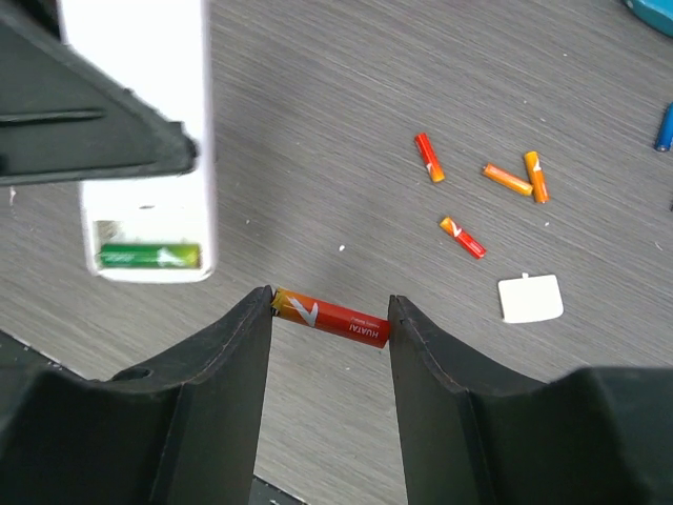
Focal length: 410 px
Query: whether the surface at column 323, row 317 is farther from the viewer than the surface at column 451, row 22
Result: No.
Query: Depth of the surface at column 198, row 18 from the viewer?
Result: 6.1 in, roughly.
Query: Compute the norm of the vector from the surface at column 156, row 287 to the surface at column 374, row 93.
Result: Approximately 9.6 in.
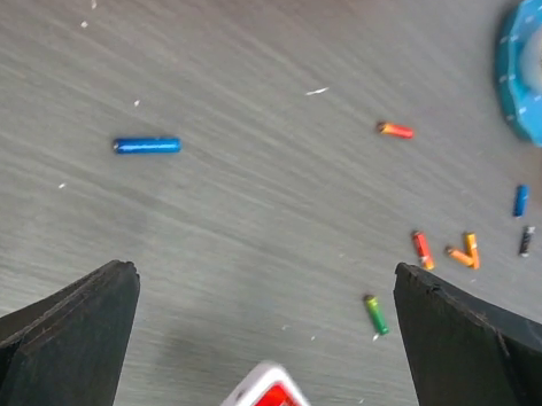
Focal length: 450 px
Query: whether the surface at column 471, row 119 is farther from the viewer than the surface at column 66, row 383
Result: Yes.
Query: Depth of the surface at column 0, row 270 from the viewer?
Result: 10.1 in, roughly.
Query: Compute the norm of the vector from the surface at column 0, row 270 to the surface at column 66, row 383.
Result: Approximately 7.7 in.
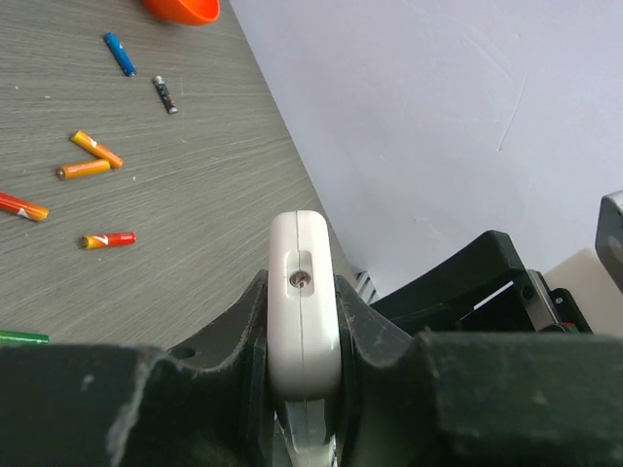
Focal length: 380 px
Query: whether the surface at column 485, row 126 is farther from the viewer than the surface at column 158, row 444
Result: Yes.
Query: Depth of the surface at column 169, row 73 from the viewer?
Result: 17.7 in, roughly.
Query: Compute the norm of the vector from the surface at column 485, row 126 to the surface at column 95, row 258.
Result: Approximately 22.9 in.
